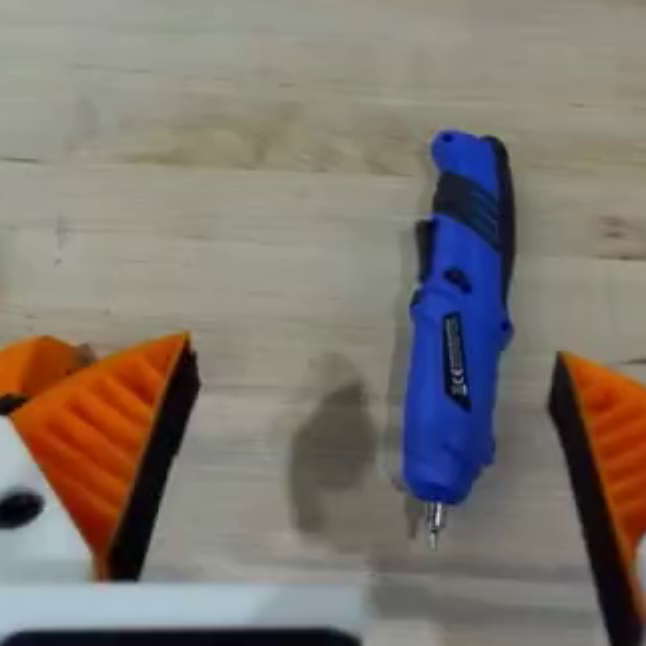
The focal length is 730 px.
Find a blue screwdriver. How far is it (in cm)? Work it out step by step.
Pixel: (466, 237)
Edge pixels: (449, 507), (471, 134)
Apparent size = √((471 − 449)² + (507 − 134)²) = 374 px
Actual size ≈ 20.2 cm
Distance from the camera = focal length × actual size ÷ apparent size = 730 × 20.2 ÷ 374 = 39.4 cm
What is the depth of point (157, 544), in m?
0.404
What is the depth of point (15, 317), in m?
0.433
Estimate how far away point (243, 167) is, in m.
0.449
